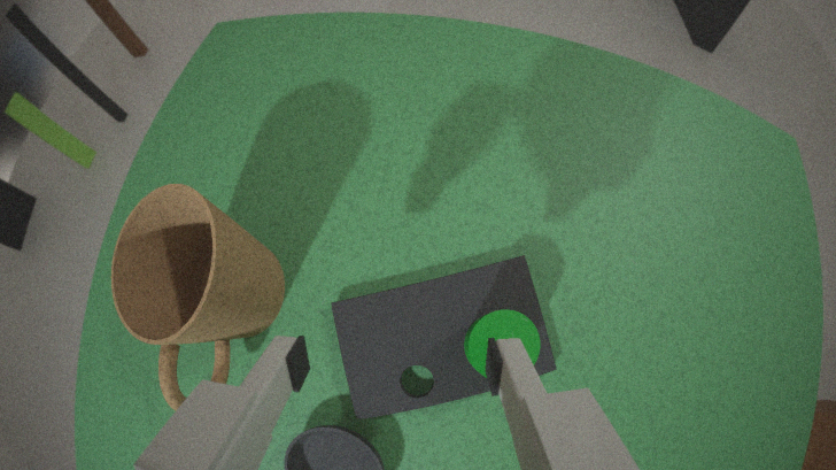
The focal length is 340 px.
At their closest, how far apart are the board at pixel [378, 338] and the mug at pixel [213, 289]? 3.4cm.
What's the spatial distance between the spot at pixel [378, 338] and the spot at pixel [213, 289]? 9.4cm.
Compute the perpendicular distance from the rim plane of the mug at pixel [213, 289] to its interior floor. 7.6cm.
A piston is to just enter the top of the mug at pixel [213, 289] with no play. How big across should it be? 7.4cm.
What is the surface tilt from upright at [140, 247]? 3 degrees.
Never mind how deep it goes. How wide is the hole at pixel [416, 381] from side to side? 1.9cm.
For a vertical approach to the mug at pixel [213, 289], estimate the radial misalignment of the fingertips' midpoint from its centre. 11.8cm.
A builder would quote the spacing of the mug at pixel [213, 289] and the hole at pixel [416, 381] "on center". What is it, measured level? 12.8cm.
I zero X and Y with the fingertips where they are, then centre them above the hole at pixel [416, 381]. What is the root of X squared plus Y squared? 1.9cm.
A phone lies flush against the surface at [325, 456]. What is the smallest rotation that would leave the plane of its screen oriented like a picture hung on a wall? 90 degrees.
